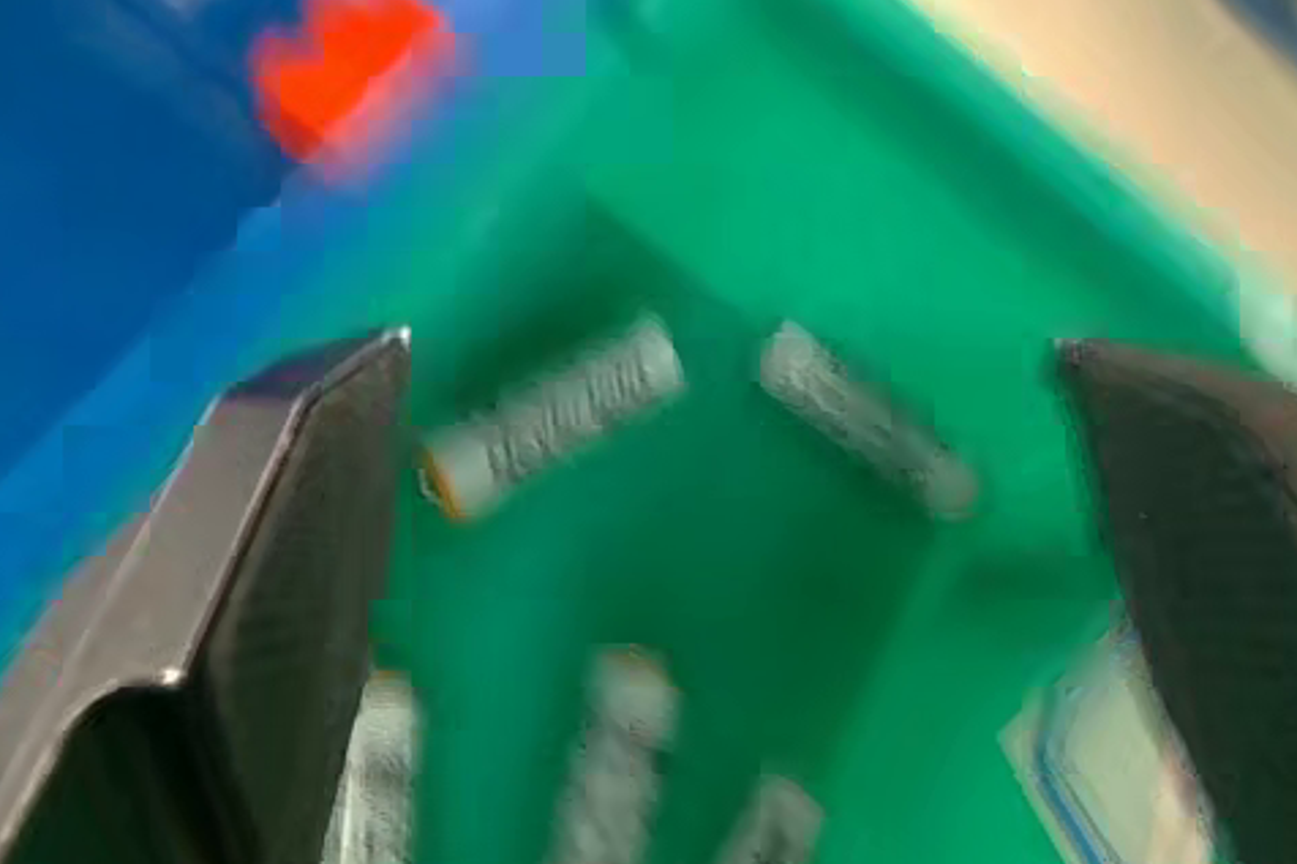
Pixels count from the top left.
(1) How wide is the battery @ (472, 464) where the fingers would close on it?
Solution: Just about 1.4 cm.
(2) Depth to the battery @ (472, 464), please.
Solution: Depth: 17.1 cm.
